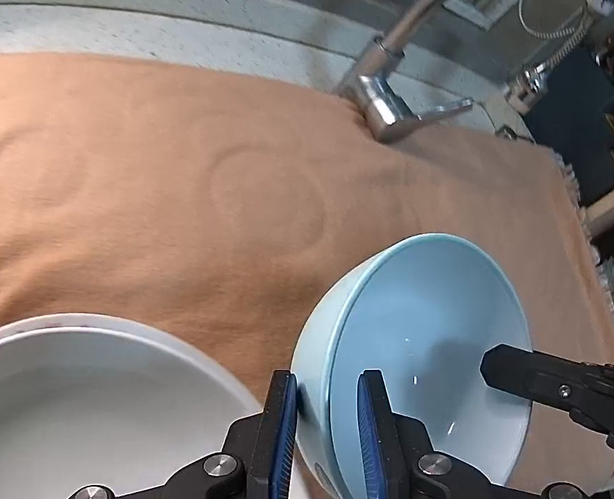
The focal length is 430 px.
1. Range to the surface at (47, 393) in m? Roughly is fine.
Approximately 0.16 meters.
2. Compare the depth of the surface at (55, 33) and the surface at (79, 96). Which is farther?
The surface at (55, 33).
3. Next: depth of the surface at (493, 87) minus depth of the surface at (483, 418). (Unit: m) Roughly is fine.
Approximately 0.47 meters.
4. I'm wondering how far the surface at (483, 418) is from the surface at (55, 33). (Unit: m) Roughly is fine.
Approximately 0.46 meters.
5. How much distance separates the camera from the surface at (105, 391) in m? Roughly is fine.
Approximately 0.17 meters.
